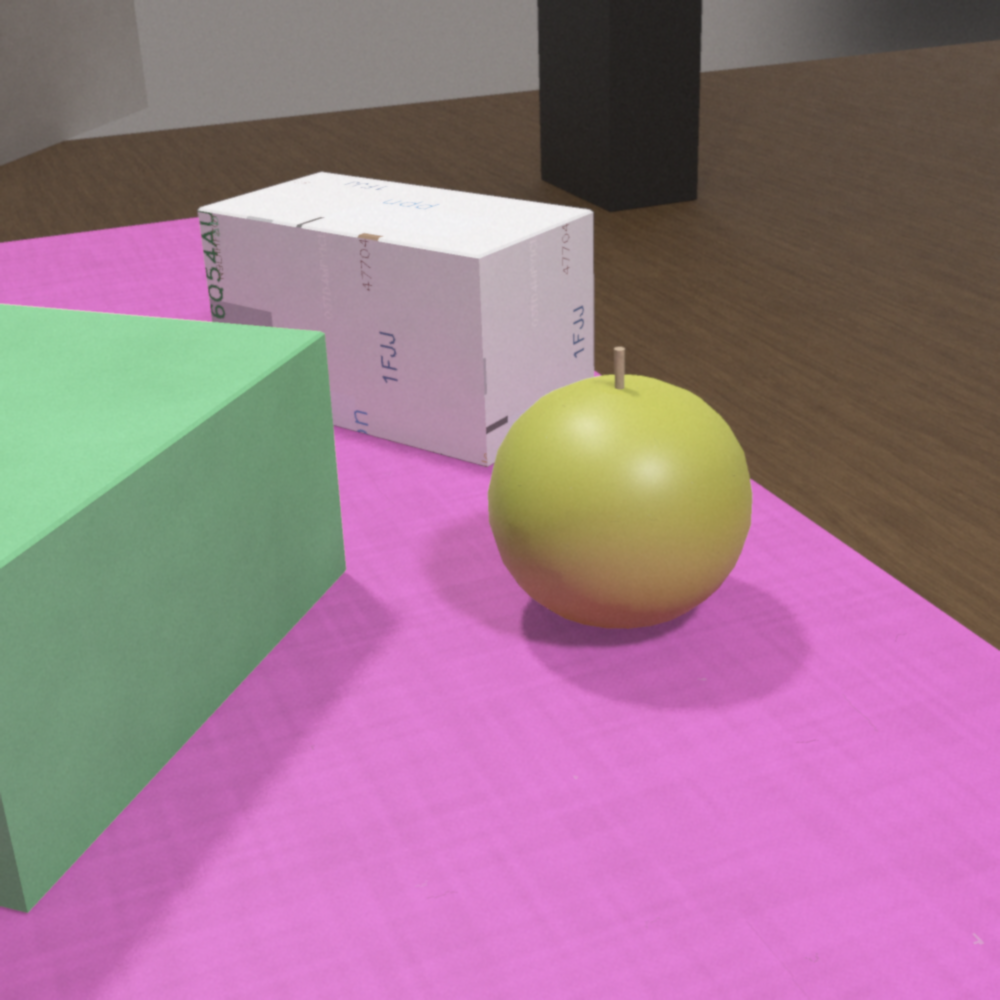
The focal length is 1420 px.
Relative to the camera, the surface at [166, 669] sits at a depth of 12.4 in.
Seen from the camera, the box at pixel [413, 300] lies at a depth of 17.8 in.
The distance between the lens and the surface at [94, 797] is 11.5 in.
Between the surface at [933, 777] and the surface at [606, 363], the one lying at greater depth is the surface at [606, 363].
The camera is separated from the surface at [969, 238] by 126.2 in.
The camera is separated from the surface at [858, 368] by 97.7 in.
